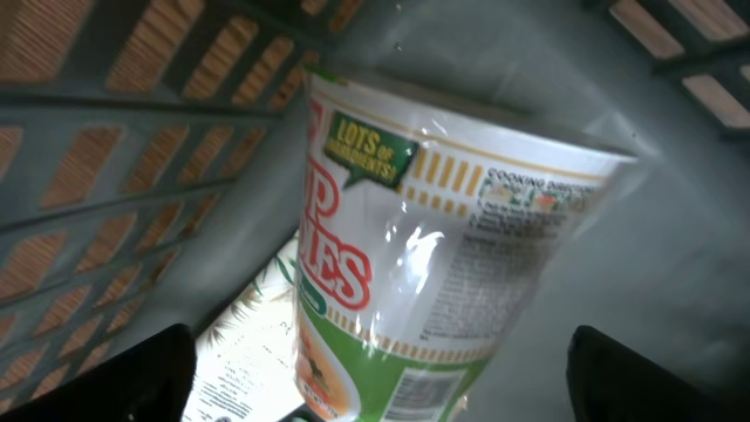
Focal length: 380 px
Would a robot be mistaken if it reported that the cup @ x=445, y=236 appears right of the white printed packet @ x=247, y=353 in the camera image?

No

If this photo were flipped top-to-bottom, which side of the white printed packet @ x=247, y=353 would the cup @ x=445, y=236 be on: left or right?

Right

